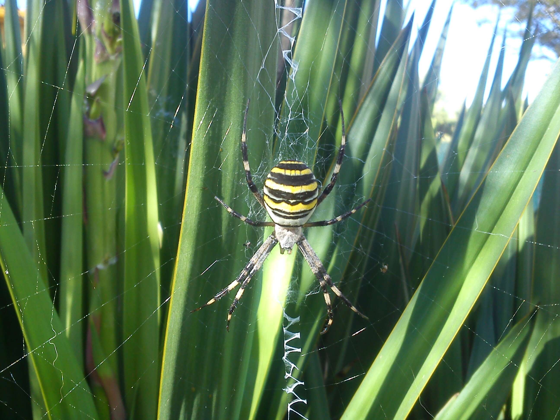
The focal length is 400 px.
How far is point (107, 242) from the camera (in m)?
0.059
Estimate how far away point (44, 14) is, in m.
0.062
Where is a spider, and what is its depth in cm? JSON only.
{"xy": [288, 220], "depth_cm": 8.0}
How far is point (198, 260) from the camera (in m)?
0.046
